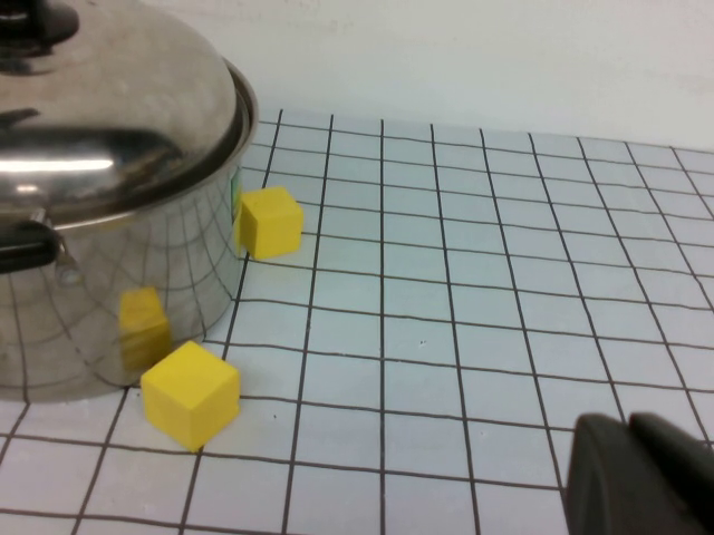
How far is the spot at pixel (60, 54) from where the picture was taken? roughly 0.327 m
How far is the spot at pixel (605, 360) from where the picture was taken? roughly 0.479 m
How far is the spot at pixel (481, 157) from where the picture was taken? roughly 0.657 m
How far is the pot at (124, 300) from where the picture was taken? roughly 0.361 m
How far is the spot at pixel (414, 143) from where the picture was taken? roughly 0.658 m
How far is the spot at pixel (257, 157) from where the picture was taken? roughly 0.606 m
